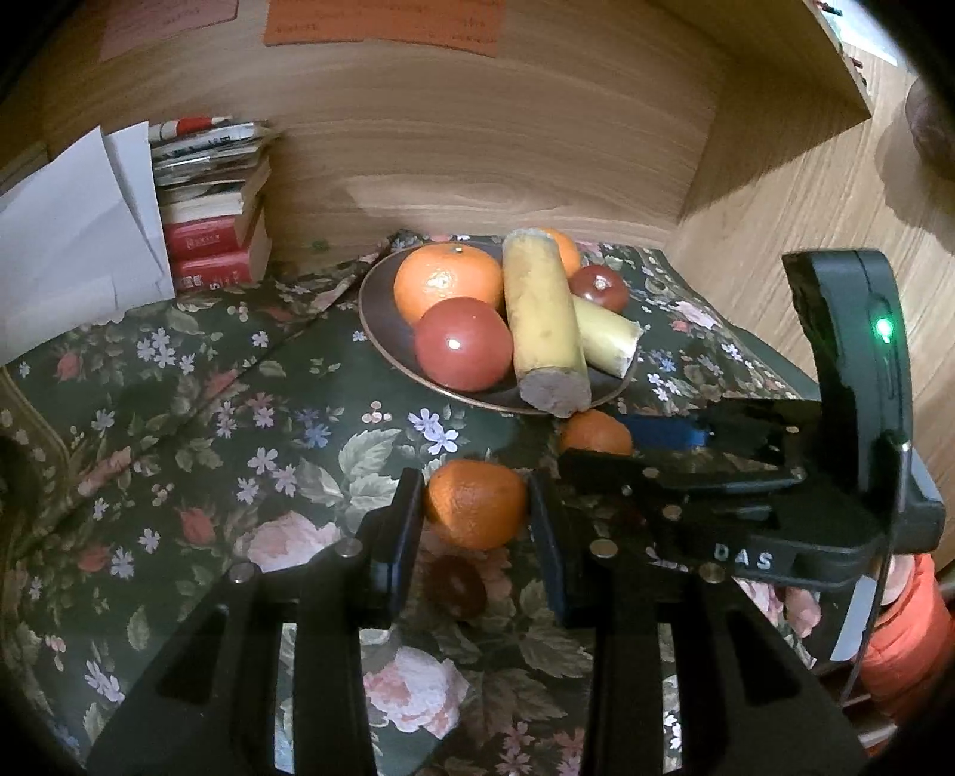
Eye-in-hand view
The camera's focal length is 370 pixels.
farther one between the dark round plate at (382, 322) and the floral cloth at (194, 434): dark round plate
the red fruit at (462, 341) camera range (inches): 6.4
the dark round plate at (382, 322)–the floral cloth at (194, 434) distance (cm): 12.9
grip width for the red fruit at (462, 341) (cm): 4.5
